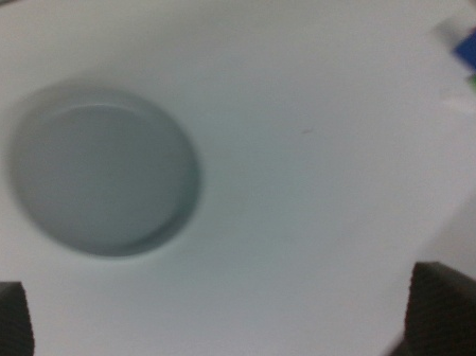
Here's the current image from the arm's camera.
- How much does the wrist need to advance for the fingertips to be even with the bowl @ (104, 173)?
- 35.9 cm
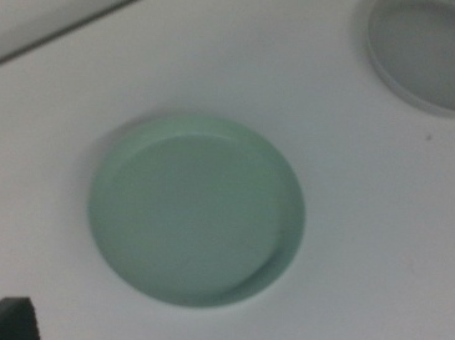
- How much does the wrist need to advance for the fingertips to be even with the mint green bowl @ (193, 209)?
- 36.1 cm
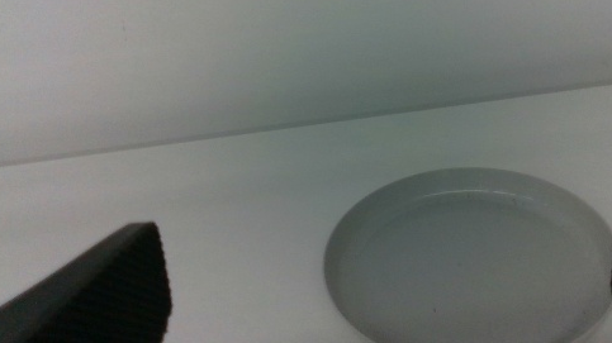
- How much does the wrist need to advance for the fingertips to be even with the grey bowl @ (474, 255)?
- 24.4 cm
